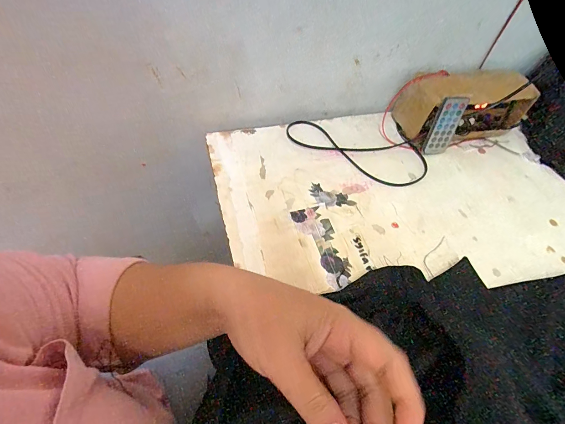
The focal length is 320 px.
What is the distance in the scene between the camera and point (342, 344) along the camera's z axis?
185 mm

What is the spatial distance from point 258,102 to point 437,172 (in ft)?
0.936

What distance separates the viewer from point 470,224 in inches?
16.44

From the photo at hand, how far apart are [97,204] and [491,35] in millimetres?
683

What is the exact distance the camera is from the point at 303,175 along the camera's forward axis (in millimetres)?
445

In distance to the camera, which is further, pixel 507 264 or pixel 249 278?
pixel 507 264

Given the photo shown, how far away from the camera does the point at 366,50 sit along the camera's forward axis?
0.457m

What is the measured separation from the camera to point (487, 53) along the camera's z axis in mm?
504

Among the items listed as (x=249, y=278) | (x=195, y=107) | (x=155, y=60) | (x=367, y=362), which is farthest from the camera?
(x=195, y=107)

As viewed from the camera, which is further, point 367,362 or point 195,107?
point 195,107

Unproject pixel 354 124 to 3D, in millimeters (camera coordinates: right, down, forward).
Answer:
(116, -141, 514)

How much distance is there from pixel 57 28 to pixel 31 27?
2.0 cm

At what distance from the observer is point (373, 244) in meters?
0.387

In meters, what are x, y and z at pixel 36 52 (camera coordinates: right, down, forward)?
(-0.250, -0.162, 0.324)

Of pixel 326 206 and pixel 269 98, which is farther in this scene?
pixel 269 98

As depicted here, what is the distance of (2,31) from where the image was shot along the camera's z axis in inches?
11.47

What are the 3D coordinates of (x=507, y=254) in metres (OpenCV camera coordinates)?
(0.279, 0.052, 0.395)

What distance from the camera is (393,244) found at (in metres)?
0.387

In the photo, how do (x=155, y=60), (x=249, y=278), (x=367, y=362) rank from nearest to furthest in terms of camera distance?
(x=367, y=362) < (x=249, y=278) < (x=155, y=60)

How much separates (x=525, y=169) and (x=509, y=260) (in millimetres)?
177

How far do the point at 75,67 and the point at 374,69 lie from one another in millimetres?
395

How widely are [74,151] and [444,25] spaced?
56.1cm

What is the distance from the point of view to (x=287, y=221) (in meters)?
0.399
